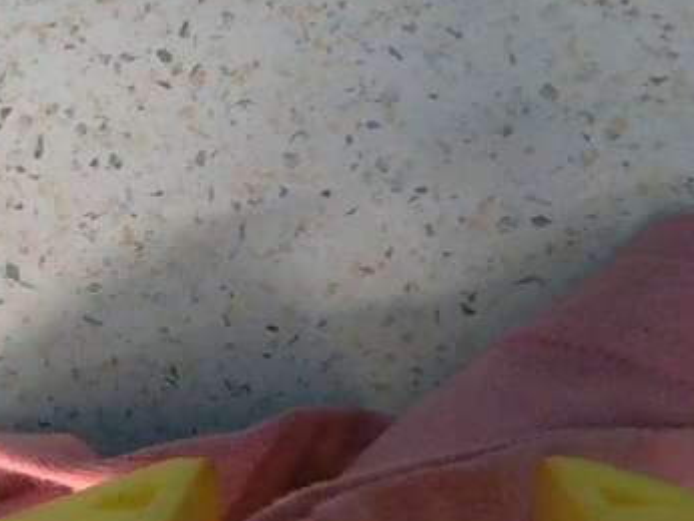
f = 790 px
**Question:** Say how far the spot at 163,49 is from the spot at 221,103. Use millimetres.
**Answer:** 16

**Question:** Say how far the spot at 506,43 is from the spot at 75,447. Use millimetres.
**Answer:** 114

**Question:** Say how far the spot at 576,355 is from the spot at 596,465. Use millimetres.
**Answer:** 39

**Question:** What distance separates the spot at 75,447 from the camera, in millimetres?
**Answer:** 156

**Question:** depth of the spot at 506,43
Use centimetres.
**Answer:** 14.5

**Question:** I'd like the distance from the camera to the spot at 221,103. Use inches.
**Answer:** 6.2

